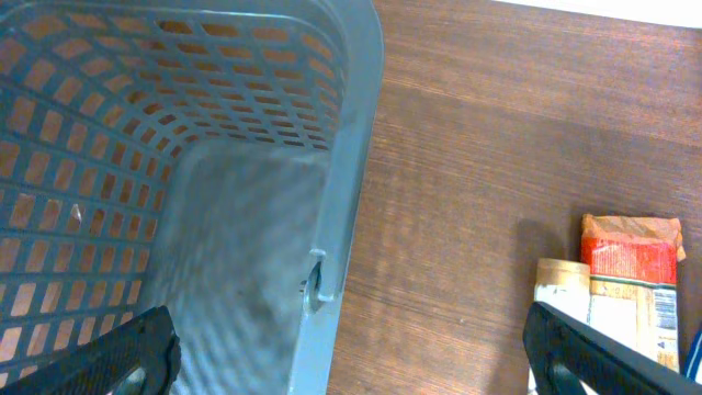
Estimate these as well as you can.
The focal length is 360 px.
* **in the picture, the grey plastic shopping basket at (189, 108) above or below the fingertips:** Above.
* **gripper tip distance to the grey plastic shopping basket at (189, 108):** 34 centimeters.
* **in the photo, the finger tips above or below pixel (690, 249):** Below.
